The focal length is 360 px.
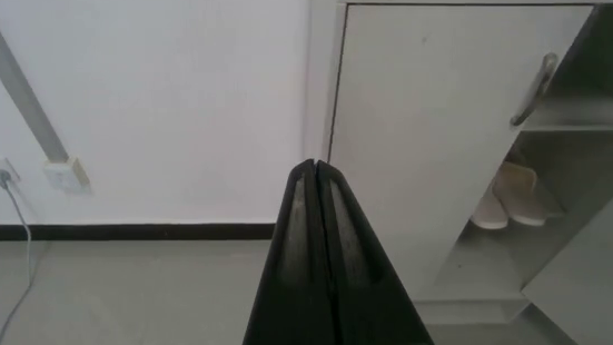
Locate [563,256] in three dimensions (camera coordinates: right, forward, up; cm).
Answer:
(47.9, 70.1, -15.8)

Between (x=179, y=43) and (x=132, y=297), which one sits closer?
(x=179, y=43)

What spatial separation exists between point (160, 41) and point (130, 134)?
8.96 inches

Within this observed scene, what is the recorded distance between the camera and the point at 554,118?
1.887 feet

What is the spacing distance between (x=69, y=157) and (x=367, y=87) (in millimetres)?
725

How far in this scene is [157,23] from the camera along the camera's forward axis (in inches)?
24.59

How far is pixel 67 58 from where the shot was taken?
2.142 ft

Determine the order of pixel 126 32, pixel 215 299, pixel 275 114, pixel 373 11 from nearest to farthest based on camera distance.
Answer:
pixel 373 11, pixel 126 32, pixel 275 114, pixel 215 299

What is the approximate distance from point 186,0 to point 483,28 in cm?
46.1

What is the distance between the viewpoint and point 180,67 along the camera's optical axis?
26.75 inches

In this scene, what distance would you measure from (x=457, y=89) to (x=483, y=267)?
1.945 ft

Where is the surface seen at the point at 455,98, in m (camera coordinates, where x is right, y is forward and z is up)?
(0.167, 0.426, 0.083)

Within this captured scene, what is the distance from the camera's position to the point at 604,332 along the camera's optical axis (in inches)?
26.83

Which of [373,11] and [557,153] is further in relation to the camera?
[557,153]

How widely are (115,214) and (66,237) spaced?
0.190 meters

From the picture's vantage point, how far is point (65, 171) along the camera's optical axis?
31.27 inches

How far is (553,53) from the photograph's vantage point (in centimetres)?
39.7

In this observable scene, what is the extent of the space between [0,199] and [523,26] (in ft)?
3.725

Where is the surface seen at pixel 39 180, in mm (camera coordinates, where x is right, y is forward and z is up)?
(-648, 849, -20)

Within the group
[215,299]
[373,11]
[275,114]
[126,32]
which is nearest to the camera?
[373,11]

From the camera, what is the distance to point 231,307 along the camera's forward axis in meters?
0.888

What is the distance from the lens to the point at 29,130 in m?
0.753
